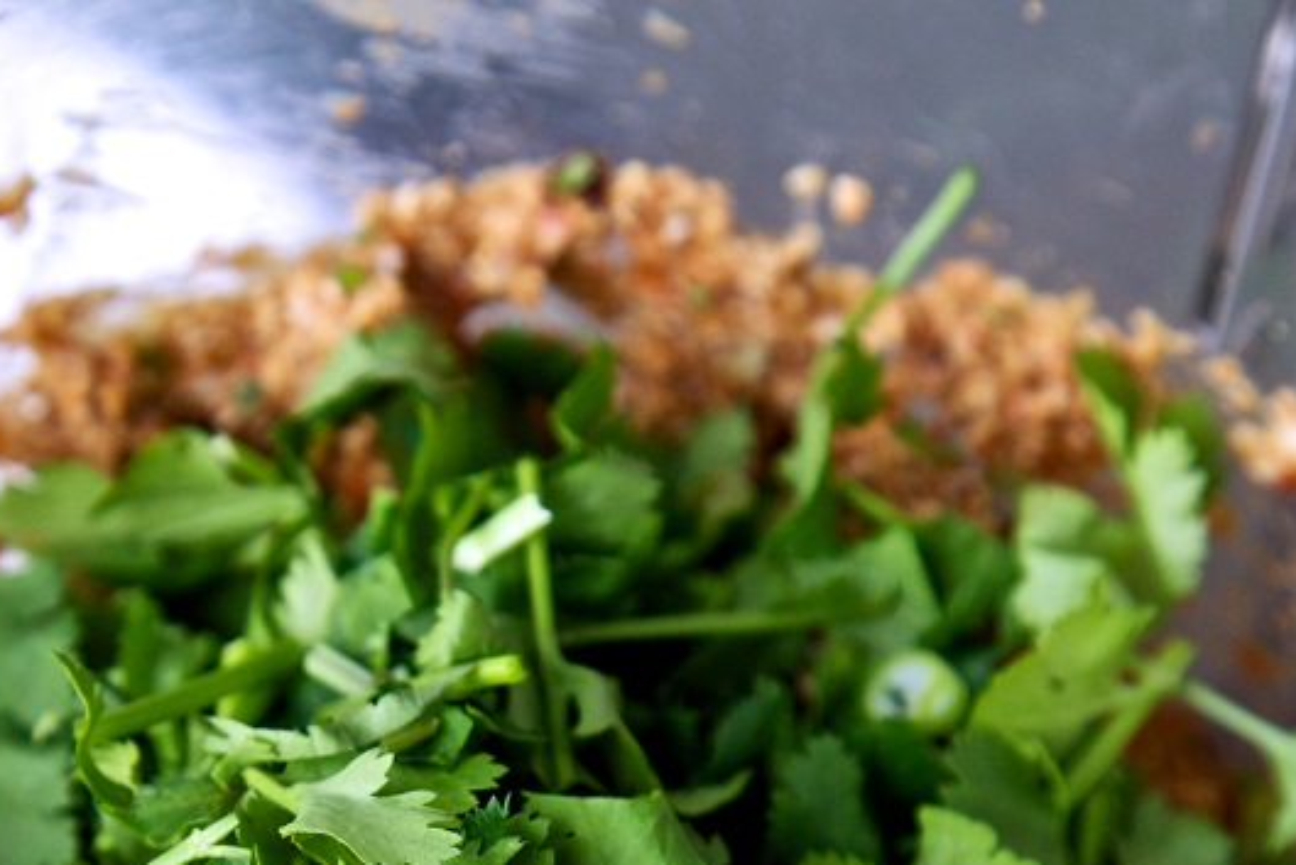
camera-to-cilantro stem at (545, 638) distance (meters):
0.317
